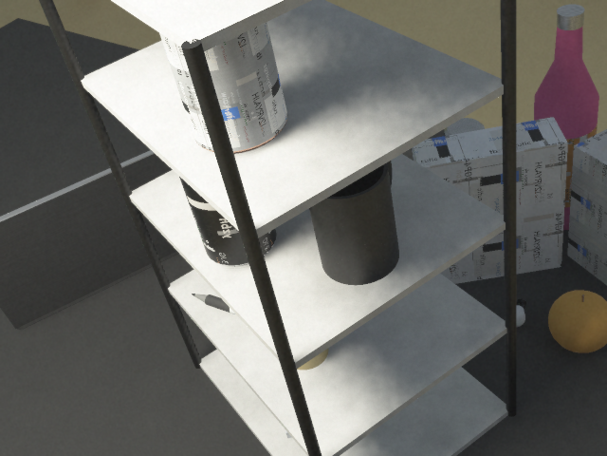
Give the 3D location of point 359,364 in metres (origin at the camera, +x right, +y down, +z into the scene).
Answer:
(0.055, 0.132, 0.749)

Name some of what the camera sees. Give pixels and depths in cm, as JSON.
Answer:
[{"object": "laptop", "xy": [75, 243], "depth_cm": 101.8}]

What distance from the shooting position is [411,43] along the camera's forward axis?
0.647 m

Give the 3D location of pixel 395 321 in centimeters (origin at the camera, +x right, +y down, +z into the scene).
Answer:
(9.3, 9.5, 78.2)

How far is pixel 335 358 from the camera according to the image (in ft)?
2.492

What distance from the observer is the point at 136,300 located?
1088 mm

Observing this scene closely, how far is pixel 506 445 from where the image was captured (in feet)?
2.677

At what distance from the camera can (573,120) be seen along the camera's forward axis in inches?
36.46

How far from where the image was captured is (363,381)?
0.733 meters

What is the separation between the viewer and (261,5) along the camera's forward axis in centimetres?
43.0

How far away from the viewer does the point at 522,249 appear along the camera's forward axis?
3.173ft

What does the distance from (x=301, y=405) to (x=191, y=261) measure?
0.173 m

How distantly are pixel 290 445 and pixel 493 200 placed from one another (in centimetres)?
36.8

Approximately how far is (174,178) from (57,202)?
0.225 m

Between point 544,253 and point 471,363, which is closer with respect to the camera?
point 471,363

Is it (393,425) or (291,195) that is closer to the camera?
(291,195)

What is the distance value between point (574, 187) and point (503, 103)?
0.385 meters

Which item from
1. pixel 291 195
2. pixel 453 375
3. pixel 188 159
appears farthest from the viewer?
pixel 453 375
